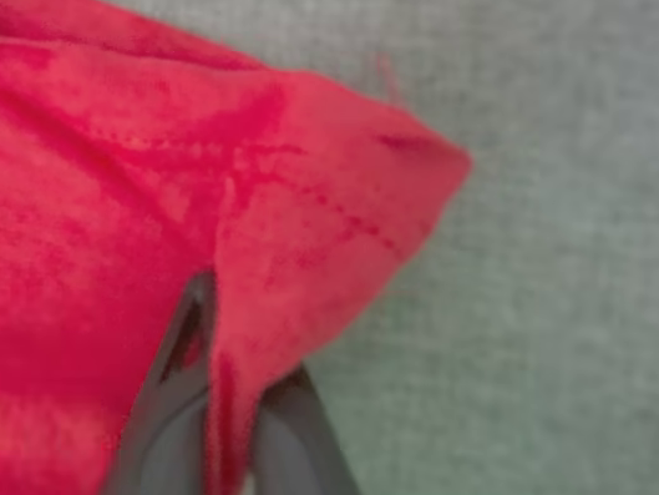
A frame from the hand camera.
60 millimeters: is point (x=46, y=312) farther than that from the camera?
Options: Yes | No
Yes
How far does the camera sit from point (x=96, y=117)?
Options: 110 millimeters | 178 millimeters | 288 millimeters | 68 millimeters
110 millimeters
Please report the distance between the lens and point (x=564, y=222).
Options: 253 millimeters | 124 millimeters | 177 millimeters
124 millimeters
Does point (x=227, y=31) lie beyond 80 millimeters of the camera?
Options: No | Yes
Yes
